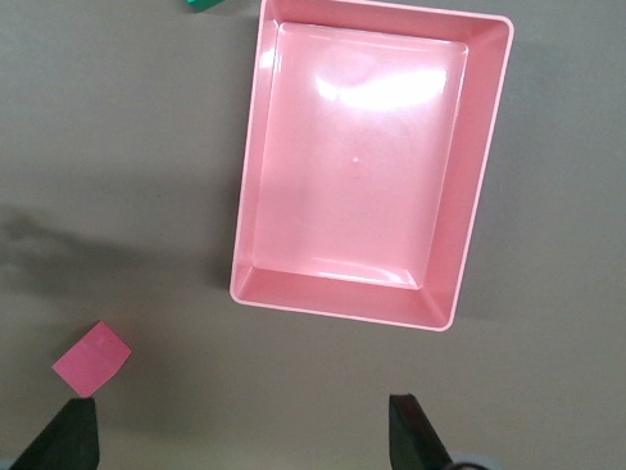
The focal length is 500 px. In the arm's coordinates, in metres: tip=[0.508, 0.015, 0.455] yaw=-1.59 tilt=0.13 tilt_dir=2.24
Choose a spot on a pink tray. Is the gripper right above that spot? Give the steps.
Pink tray: pixel (248, 220)
Spot straight below the gripper: (299, 197)
Error right in the image ≈ -0.058 m
Error up in the image ≈ -0.020 m
Image right, in the arm's axes = (cos(yaw), sin(yaw)) = (cos(-1.59), sin(-1.59)) = (-0.019, -1.000)
Image up, in the arm's axes = (-sin(yaw), cos(yaw)) = (1.000, -0.019)
Move = error right · image right + error up · image up = -0.058 · (-0.019, -1.000) + (-0.020) · (1.000, -0.019) = (-0.019, 0.058) m
Target = tip + move = (0.508, 0.015) + (-0.019, 0.058) = (0.489, 0.073) m
Length of the move = √((-0.019)² + 0.058²) = 0.061 m
Lined up (within 0.02 m)? 0.061 ≥ 0.02, so no
